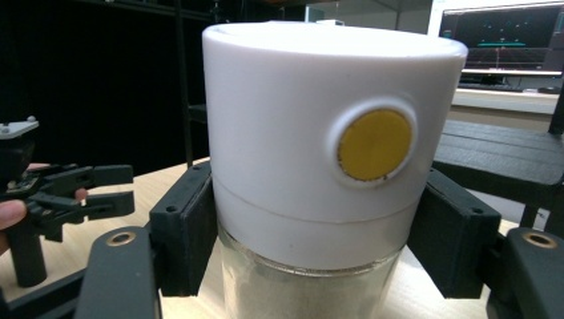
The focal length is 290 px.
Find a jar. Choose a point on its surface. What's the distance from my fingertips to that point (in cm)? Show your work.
Where the fingertips would meet: at (304, 176), depth ≈ 11.2 cm
Jar: at (326, 173), depth ≈ 5.9 cm
Ahead = object depth - fingertip depth = 5.9 - 11.2 = -5.3 cm
Right of the fingertips ≈ 0.0 cm
Down from the fingertips ≈ -0.4 cm
Total distance = sqrt(ahead^2 + right^2 + down^2) = sqrt((-5.3)^2 + 0.0^2 + (-0.4)^2) = 5.3 cm
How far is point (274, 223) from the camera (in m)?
0.066
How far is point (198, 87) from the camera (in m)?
1.420
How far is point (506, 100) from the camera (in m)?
1.109
